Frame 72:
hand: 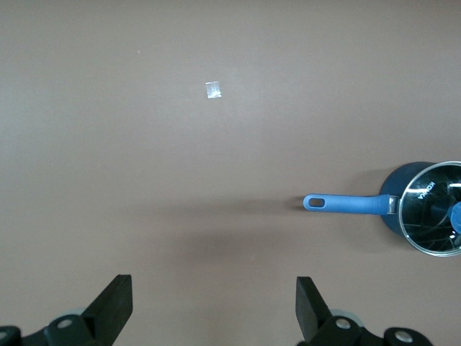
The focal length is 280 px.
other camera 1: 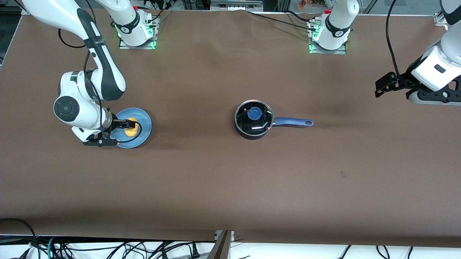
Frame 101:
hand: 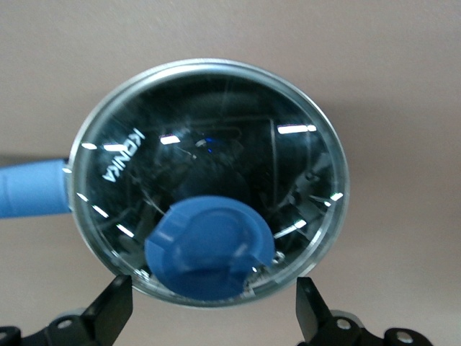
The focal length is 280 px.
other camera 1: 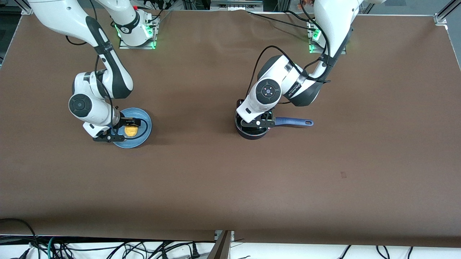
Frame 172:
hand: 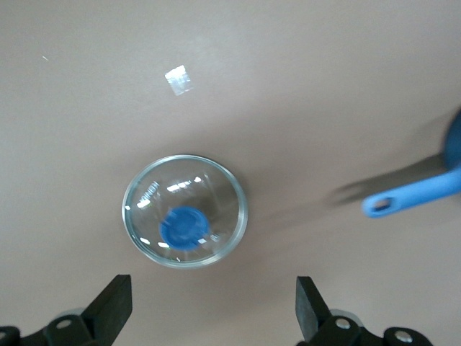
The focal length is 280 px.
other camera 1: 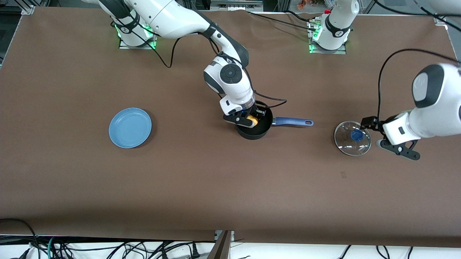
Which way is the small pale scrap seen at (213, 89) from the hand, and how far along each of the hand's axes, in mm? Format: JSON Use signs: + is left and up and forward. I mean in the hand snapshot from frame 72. {"left_mm": 28, "up_mm": 197, "forward_mm": 399}
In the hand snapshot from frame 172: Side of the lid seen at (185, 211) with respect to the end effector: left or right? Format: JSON {"answer": "left"}
